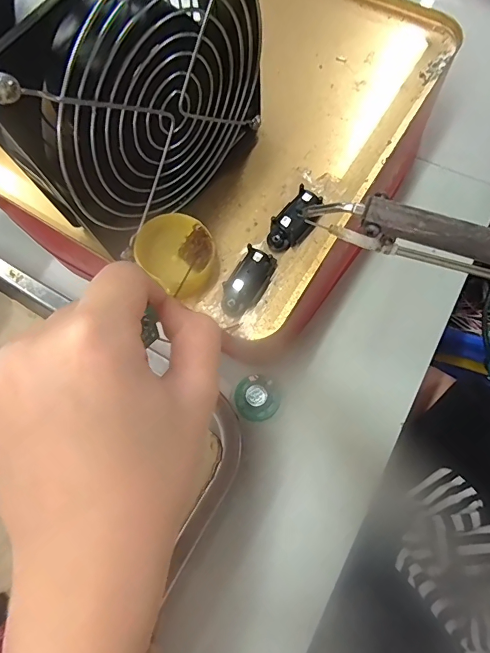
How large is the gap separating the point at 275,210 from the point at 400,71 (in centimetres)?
11.7

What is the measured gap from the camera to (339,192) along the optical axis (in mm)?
226

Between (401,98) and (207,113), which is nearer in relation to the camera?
(207,113)

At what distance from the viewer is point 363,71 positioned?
0.25 m

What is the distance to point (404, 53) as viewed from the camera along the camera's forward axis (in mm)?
249

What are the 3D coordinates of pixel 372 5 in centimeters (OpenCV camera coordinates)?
(8.1, -20.5, 26.2)

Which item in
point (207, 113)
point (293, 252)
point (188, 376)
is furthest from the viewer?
point (293, 252)

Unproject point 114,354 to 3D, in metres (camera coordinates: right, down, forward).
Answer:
(-0.038, 0.008, 0.121)

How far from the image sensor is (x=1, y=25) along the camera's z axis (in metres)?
0.14

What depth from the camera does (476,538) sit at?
33.6 cm

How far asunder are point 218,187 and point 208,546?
0.676 feet

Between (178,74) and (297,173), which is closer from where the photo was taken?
(178,74)

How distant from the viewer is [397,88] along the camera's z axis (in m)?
0.24

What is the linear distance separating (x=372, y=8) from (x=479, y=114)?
113mm

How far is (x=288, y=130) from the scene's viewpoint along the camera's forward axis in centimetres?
24.5

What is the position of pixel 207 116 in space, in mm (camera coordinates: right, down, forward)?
(-18, -100, 195)

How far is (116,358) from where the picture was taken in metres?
0.12

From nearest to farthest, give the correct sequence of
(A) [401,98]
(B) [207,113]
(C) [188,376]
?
(C) [188,376]
(B) [207,113]
(A) [401,98]

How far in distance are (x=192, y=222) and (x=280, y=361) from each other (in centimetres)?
10.4

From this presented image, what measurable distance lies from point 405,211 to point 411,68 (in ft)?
0.46

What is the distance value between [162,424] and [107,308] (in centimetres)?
4.1

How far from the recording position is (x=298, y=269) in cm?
21.7

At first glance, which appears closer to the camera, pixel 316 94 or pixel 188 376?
pixel 188 376
